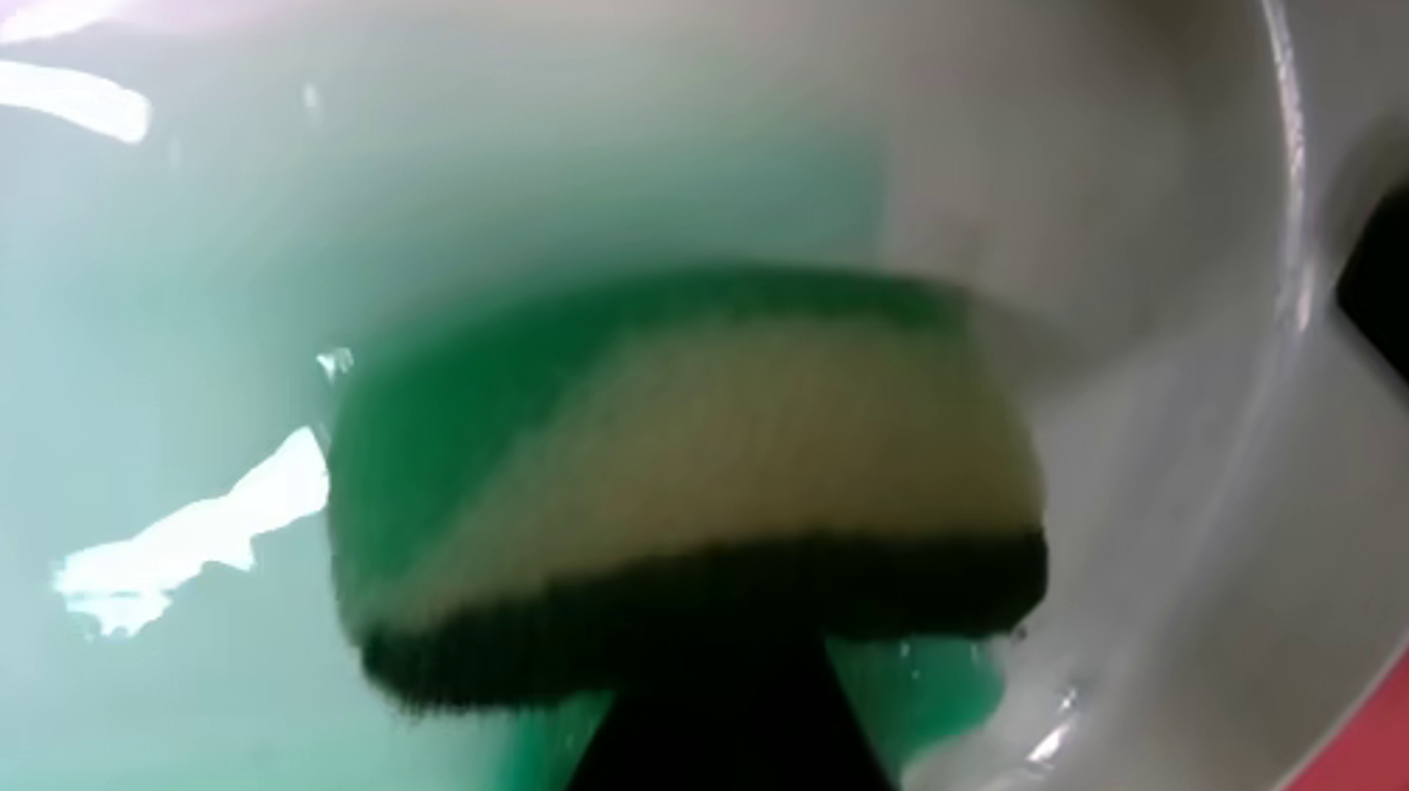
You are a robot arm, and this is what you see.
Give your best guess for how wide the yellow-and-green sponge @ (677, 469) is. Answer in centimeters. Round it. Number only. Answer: 3
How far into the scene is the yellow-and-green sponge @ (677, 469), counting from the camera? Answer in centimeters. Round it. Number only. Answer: 7
